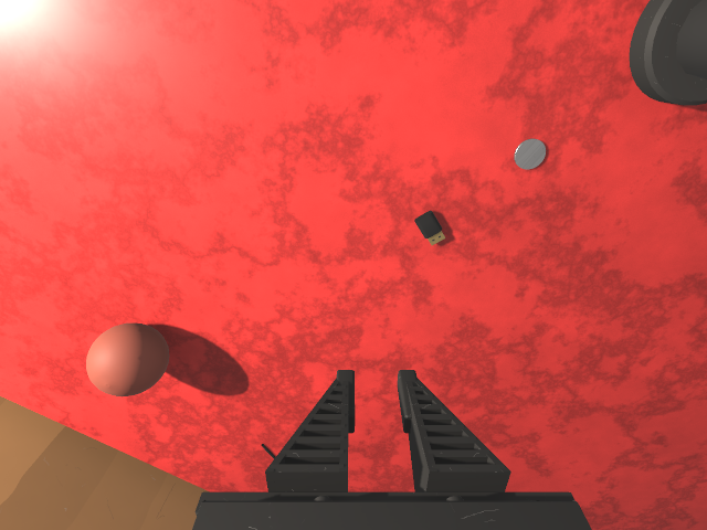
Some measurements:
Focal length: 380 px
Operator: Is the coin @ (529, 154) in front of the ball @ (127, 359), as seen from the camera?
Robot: yes
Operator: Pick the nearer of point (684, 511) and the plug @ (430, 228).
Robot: the plug @ (430, 228)
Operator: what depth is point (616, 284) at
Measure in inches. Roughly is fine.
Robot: 14 inches
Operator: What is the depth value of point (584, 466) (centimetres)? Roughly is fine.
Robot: 49 centimetres
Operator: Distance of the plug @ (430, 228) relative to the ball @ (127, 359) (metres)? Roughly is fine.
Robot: 0.30 metres
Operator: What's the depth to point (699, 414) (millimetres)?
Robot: 438 millimetres
